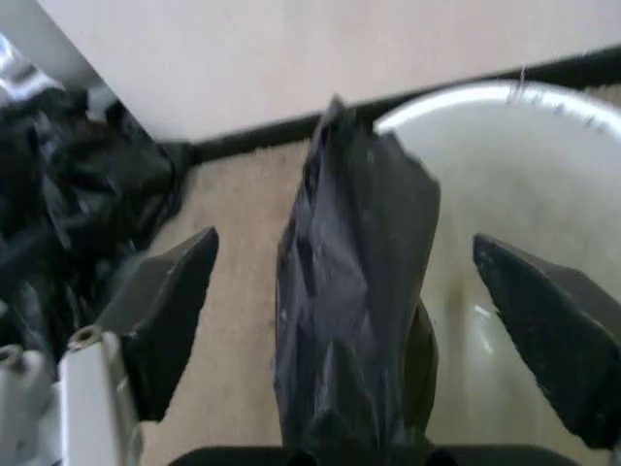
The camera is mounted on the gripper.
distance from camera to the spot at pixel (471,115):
0.258 meters
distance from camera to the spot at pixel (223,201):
0.717 meters
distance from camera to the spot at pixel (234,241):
0.661 meters
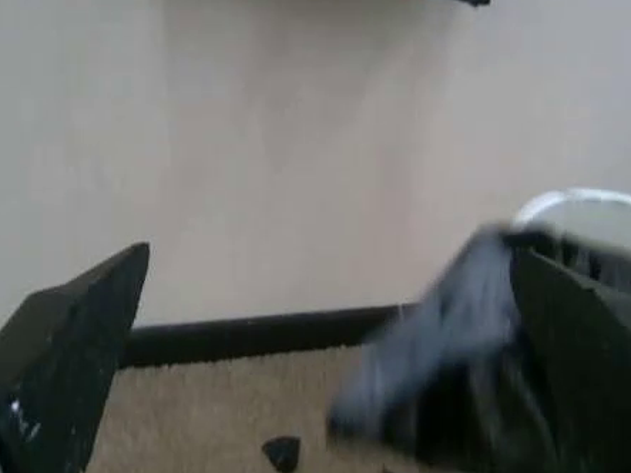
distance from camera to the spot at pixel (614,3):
0.567 meters
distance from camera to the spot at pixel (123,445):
0.513 meters
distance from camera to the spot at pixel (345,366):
0.672 meters
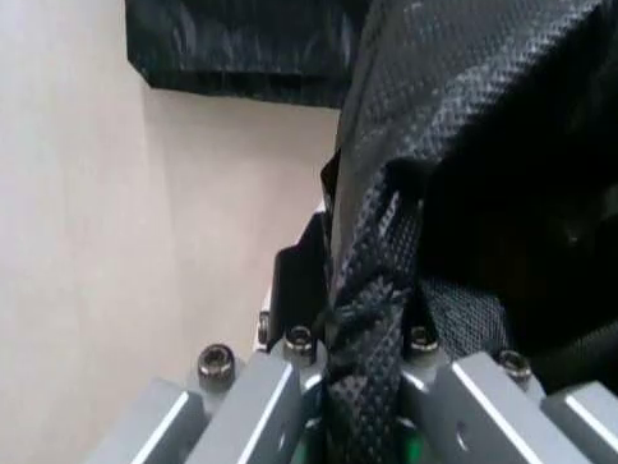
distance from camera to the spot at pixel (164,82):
0.308 meters
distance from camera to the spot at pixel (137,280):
0.405 meters
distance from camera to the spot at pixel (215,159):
0.381 meters
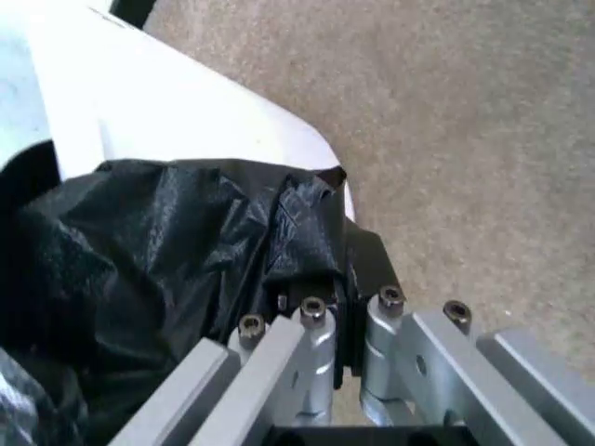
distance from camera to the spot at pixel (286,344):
0.077 meters
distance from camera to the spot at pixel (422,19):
0.278 meters
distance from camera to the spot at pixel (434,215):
0.279 meters
